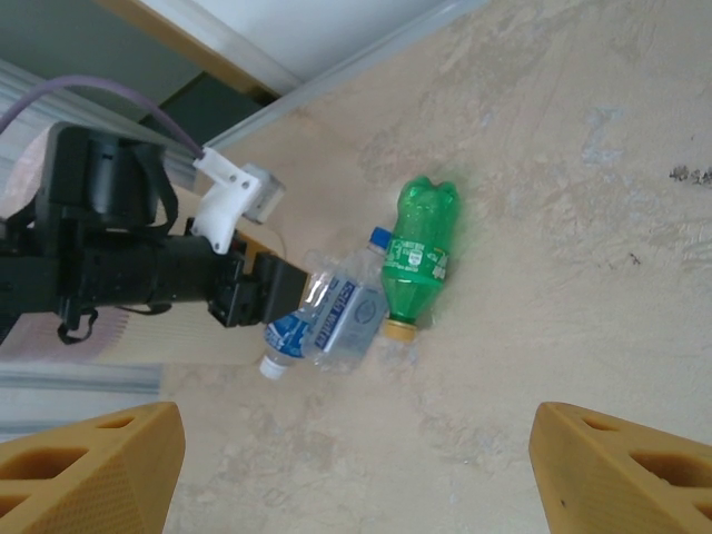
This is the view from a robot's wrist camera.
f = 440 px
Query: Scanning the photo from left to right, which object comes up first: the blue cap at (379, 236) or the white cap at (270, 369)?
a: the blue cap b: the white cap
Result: b
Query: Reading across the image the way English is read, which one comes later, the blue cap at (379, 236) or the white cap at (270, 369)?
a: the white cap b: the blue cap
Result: b
